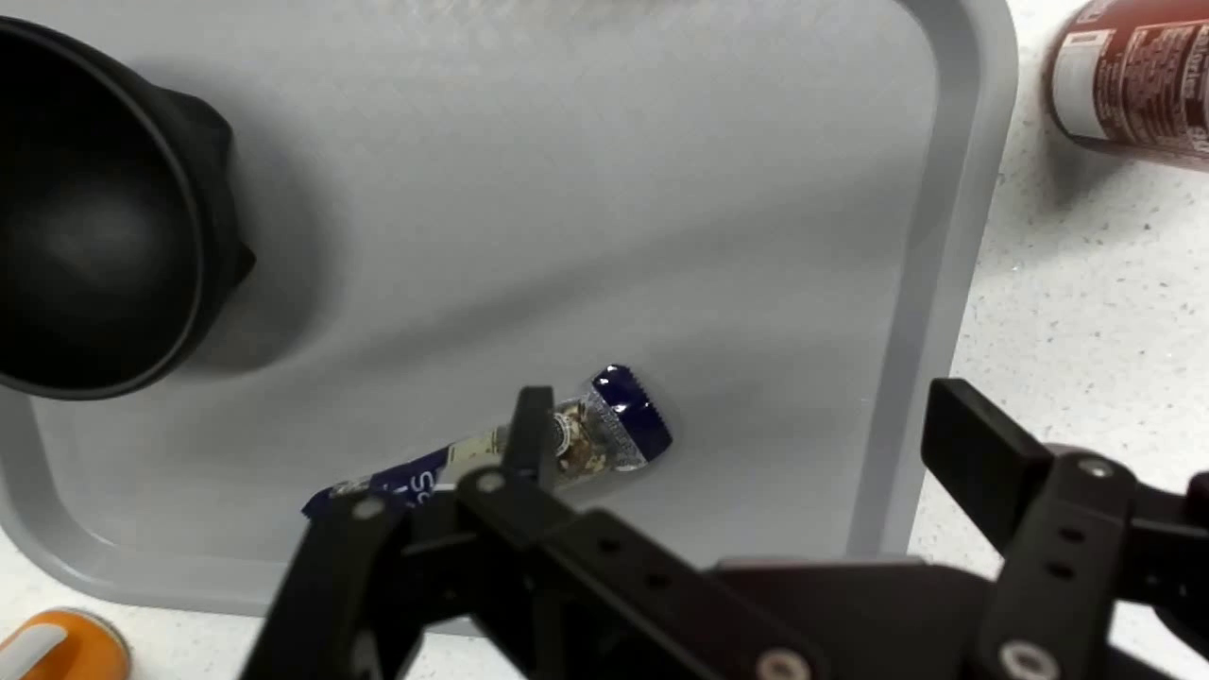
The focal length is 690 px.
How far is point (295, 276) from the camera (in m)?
0.285
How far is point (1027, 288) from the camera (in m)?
0.268
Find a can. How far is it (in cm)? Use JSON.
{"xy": [1131, 45], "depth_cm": 19.5}
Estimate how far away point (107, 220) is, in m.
0.264
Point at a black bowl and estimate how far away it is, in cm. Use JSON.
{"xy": [127, 261], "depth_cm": 26.9}
